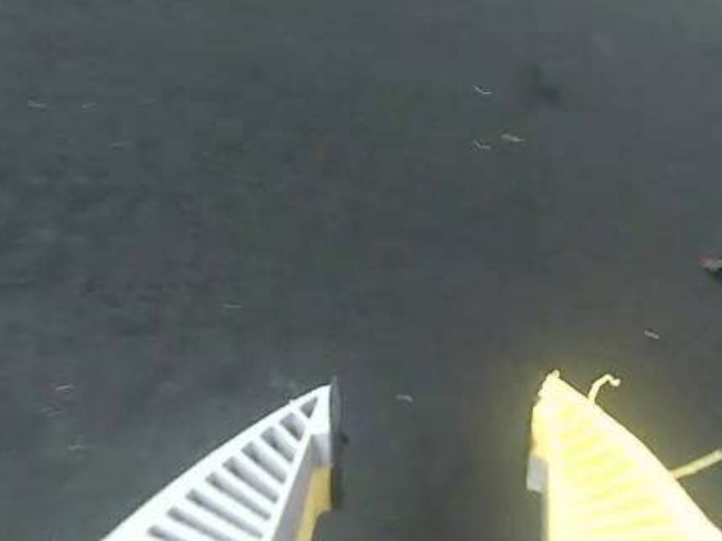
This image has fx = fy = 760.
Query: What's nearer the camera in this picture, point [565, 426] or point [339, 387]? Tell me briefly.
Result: Point [565, 426] is closer to the camera.
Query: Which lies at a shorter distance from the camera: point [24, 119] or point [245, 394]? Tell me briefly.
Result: Closer: point [245, 394]
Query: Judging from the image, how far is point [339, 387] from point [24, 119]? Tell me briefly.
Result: I get 129 mm.
